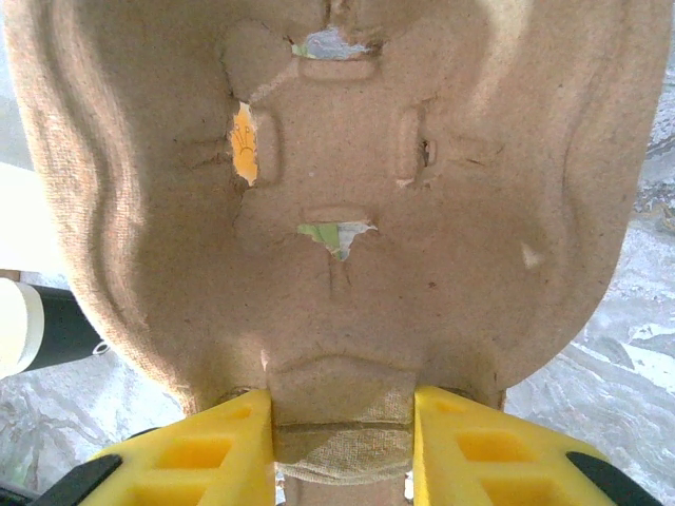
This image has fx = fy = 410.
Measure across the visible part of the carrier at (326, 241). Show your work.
Real size ~ 10.2 cm
Opposite edges: (61, 241), (621, 241)
Apparent size = 621 - 61 = 560 px
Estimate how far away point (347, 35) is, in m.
0.093
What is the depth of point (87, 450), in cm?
44.6
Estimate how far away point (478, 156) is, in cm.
9.4
